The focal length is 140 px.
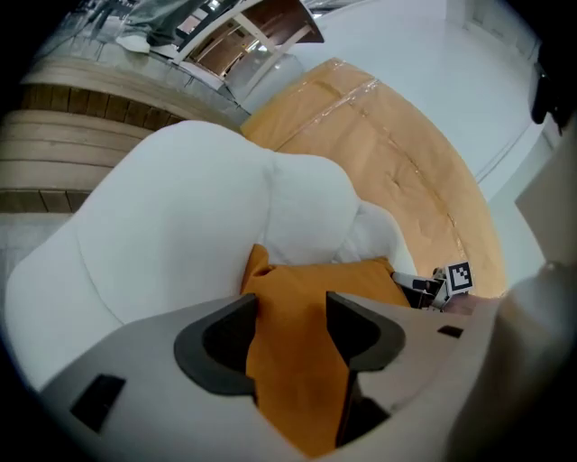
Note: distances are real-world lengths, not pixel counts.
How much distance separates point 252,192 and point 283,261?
0.384ft

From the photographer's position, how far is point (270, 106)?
25.90 inches

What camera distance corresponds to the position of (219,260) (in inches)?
4.84

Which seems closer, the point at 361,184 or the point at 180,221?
the point at 180,221

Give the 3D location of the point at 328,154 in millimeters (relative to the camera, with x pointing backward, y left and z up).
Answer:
(-548, -170, 328)

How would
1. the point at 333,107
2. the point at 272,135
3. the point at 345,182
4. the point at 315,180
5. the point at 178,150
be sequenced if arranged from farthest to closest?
1. the point at 272,135
2. the point at 333,107
3. the point at 345,182
4. the point at 315,180
5. the point at 178,150

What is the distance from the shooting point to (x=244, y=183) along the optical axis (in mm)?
142

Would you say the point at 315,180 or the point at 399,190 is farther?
the point at 399,190

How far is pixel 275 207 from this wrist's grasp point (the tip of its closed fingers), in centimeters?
11.6

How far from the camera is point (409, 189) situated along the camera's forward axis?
41.4 cm

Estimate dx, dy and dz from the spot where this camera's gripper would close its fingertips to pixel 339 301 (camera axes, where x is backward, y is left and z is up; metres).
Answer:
(0.037, -0.021, 0.010)

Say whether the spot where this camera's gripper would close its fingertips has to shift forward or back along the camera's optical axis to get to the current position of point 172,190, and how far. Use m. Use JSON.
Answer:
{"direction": "back", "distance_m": 0.021}

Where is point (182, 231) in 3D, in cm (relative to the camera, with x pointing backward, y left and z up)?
(-9.5, 8.9, -0.2)

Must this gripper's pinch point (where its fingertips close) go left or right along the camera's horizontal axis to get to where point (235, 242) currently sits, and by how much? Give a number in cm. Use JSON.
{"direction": "left", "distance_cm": 6.5}

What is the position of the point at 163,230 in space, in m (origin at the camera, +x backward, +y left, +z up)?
(-0.084, 0.099, -0.001)

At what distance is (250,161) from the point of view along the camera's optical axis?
0.147m

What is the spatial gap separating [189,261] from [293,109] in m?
0.849

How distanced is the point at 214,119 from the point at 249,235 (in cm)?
75.7

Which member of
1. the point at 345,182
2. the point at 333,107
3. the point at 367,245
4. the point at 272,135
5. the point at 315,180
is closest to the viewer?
the point at 315,180

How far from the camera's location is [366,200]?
0.492 meters

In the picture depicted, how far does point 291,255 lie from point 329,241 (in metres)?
0.093

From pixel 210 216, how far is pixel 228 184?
37 mm

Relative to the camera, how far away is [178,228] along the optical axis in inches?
3.65

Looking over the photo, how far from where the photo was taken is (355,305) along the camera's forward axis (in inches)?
2.61

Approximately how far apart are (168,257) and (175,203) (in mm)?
44

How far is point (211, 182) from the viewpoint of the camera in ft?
0.374
